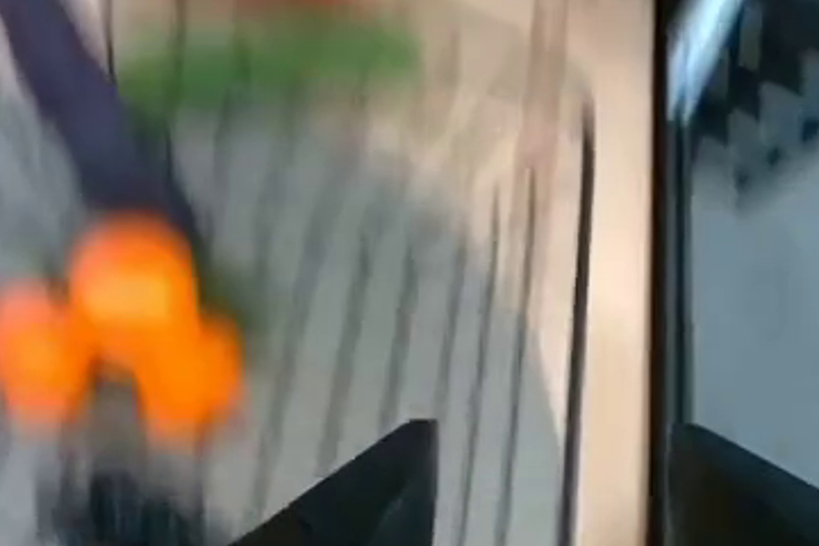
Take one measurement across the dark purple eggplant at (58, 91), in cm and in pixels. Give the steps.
Physical size ≈ 2.5 cm
Endpoints: (36, 103), (101, 70)
Size in pixels = sqrt((101 - 36)^2 + (103 - 70)^2) = 73 px
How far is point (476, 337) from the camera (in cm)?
40.2
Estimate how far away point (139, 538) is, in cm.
28.6
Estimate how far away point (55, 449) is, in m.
0.299
